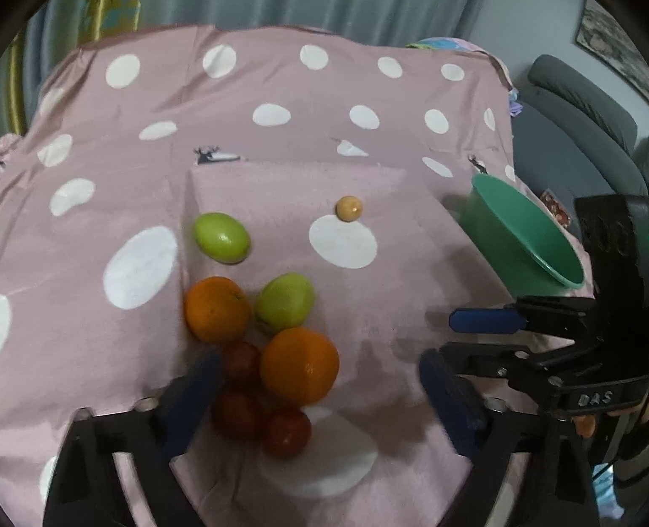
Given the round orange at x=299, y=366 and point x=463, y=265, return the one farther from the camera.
Point x=463, y=265.
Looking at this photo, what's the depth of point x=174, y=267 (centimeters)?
Roughly 15.4 centimeters.
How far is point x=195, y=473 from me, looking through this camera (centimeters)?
Roughly 8.2 centimeters.
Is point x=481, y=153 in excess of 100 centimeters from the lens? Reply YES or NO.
NO.
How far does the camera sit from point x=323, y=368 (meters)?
Roughly 0.129 meters.
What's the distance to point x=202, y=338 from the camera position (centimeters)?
Roughly 13.7 centimeters.
